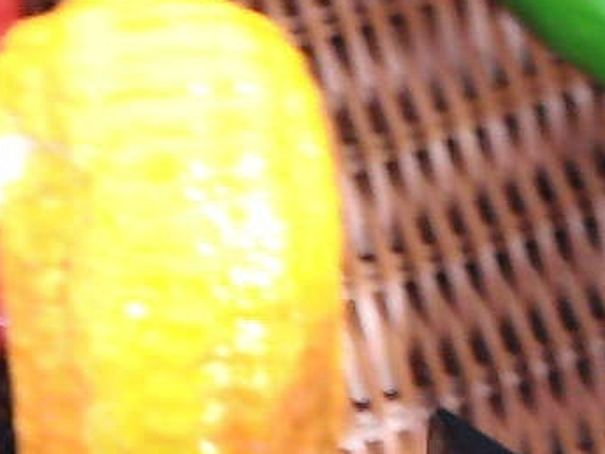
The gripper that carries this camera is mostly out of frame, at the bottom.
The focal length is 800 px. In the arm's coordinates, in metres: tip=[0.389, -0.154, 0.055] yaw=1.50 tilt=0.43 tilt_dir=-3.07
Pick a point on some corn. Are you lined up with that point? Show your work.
Corn: at (157, 171)
Going straight down, the gripper lands at: (234, 436)
Gap right in the image ≈ -0.007 m
Gap up in the image ≈ 0.036 m
Image right, in the arm's axes = (cos(yaw), sin(yaw)) = (cos(1.50), sin(1.50)) = (0.071, 0.997)
Image up, in the arm's axes = (-sin(yaw), cos(yaw)) = (-0.997, 0.071)
Move = gap right × image right + gap up × image up = -0.007 × (0.071, 0.997) + 0.036 × (-0.997, 0.071) = (-0.036, -0.004) m
Target = tip + move = (0.389, -0.154) + (-0.036, -0.004) = (0.353, -0.158) m
Distance to move = √((-0.036)² + (-0.004)²) = 0.036 m
Lined up (within 0.02 m)? 0.036 ≥ 0.02, so no
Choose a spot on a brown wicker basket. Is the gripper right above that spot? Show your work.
Brown wicker basket: at (563, 268)
Going straight down, the gripper lands at: (234, 436)
Gap right in the image ≈ 0.056 m
Gap up in the image ≈ 0.026 m
Image right, in the arm's axes = (cos(yaw), sin(yaw)) = (cos(1.50), sin(1.50)) = (0.071, 0.997)
Image up, in the arm's axes = (-sin(yaw), cos(yaw)) = (-0.997, 0.071)
Move = gap right × image right + gap up × image up = 0.056 × (0.071, 0.997) + 0.026 × (-0.997, 0.071) = (-0.022, 0.058) m
Target = tip + move = (0.389, -0.154) + (-0.022, 0.058) = (0.367, -0.096) m
Distance to move = √((-0.022)² + 0.058²) = 0.062 m
Lined up (within 0.02 m)? 0.062 ≥ 0.02, so no
